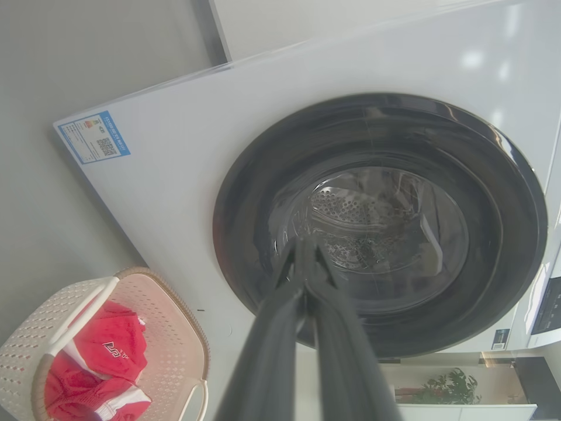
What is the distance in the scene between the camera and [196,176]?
18.00 inches

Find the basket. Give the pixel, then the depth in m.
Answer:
[16,345], 0.339 m

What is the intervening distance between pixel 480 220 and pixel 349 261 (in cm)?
22.1

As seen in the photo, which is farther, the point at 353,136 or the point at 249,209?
the point at 249,209

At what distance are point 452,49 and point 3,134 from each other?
0.61 metres

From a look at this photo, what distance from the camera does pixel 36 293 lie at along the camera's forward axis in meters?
0.44

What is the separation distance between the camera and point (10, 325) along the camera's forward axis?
1.314 feet

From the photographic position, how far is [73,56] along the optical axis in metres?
0.56

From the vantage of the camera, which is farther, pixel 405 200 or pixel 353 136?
pixel 405 200

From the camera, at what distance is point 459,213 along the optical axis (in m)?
0.38

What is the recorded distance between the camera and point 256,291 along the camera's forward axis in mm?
501

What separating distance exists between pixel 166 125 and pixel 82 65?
11.93 inches

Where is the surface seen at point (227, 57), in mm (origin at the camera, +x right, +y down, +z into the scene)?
(-179, -522, 1005)

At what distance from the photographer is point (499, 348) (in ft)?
1.62

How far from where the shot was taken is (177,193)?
0.49 m

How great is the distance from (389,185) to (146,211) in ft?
1.35

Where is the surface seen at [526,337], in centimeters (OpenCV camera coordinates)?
(48.4, 25.0, 49.0)
